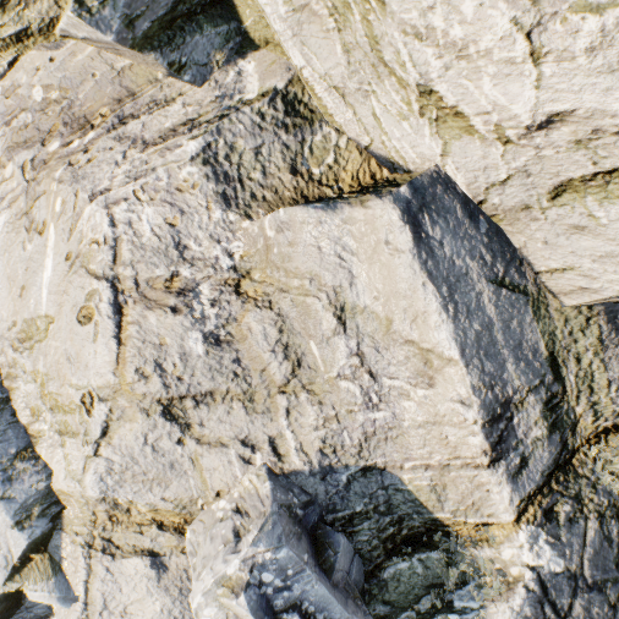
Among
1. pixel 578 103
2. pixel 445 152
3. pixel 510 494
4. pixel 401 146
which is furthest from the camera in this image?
pixel 510 494

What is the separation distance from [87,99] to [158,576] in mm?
8641

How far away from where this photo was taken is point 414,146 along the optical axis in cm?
533

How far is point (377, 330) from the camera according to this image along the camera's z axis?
5.80 meters

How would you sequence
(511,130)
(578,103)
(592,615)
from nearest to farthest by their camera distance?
(578,103), (511,130), (592,615)

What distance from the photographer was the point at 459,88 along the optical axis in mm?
4256

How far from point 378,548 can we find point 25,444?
22.2 feet

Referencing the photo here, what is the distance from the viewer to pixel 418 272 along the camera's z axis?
207 inches

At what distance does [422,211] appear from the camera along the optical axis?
17.3 feet

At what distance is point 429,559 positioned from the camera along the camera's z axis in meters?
6.53

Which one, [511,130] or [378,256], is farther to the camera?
[378,256]

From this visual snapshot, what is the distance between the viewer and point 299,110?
603 cm

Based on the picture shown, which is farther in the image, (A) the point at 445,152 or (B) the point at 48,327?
(B) the point at 48,327

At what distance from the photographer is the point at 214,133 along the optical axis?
20.3ft

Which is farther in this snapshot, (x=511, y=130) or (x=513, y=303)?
(x=513, y=303)

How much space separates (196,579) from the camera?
590 cm

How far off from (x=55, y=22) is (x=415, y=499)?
10323 millimetres

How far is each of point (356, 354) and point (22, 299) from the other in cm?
645

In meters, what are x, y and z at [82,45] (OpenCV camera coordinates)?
(-3.97, -4.67, 7.20)

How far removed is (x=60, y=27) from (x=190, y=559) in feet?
29.1

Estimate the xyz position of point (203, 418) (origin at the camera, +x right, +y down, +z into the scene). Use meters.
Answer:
(-1.74, 1.83, 6.75)

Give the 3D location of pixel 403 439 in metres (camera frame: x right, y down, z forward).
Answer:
(1.50, 2.05, 6.12)

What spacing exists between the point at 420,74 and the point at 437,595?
7.85 metres
